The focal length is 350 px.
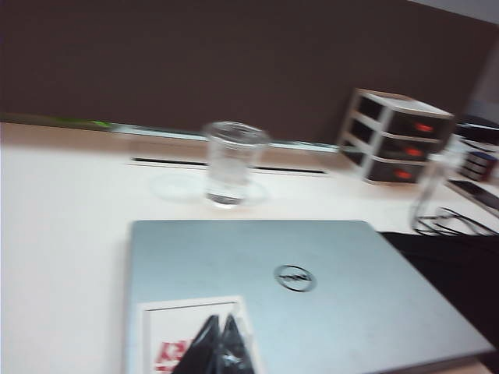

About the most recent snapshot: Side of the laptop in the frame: right.
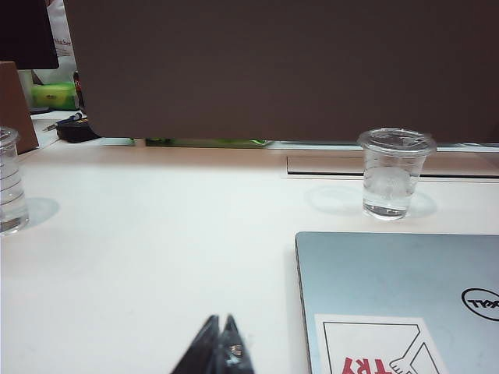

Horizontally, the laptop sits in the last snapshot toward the right.
